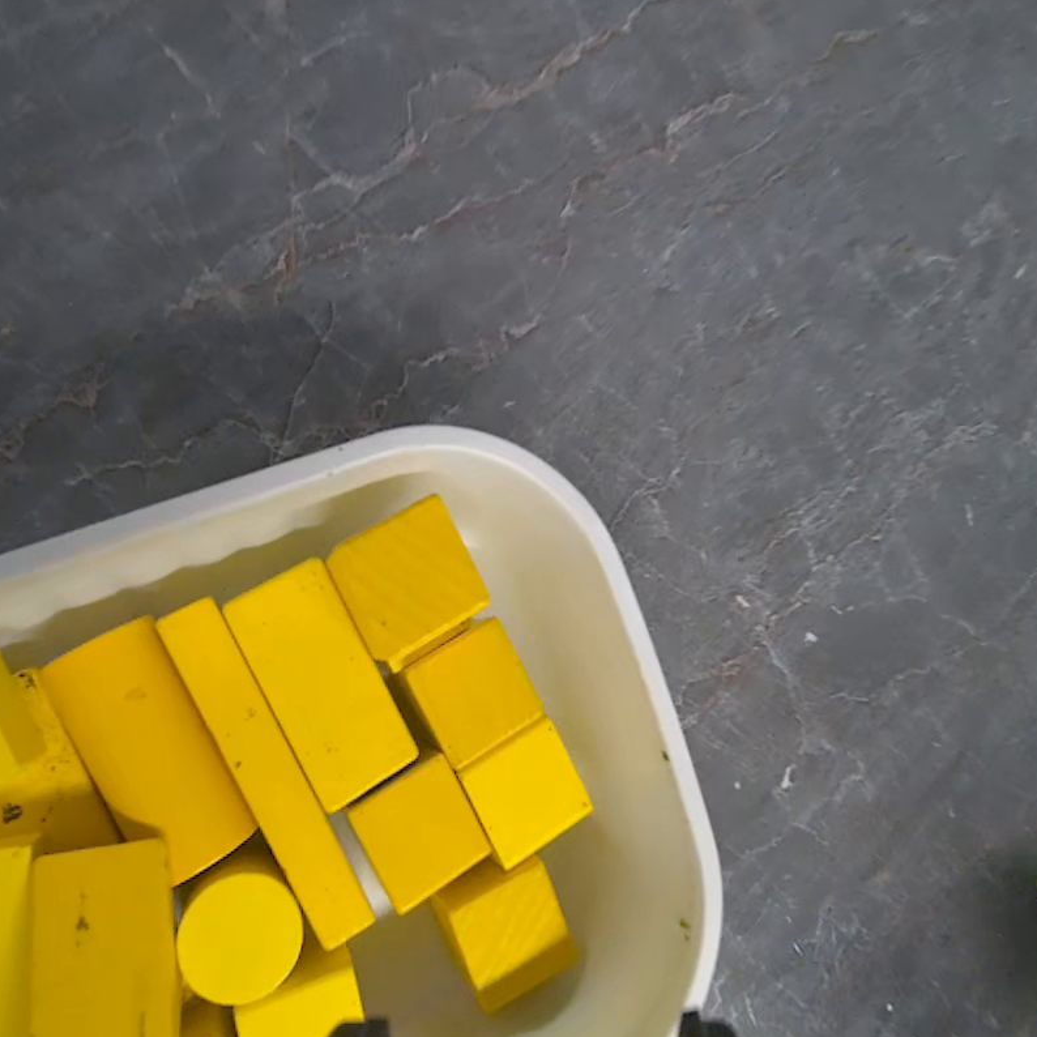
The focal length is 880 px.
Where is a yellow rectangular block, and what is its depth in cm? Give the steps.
Location: (291, 627)
Endpoints: (270, 582), (372, 786)
Span in the image = sqrt((372 - 270)**2 + (786 - 582)**2) = 228 px
True span ~ 5.7 cm
Distance from the camera = focal length * true span / span in the image = 880 * 5.7 / 228 = 22.0 cm
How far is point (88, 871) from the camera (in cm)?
20.2
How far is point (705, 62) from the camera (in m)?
0.317
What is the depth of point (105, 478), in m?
0.244
